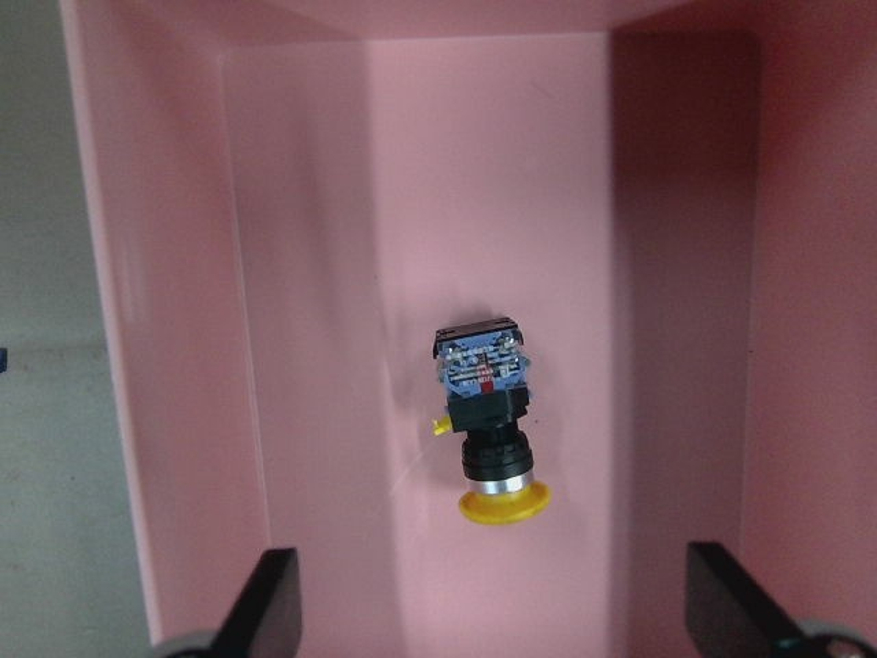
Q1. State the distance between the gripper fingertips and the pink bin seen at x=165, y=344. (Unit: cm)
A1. 11.6

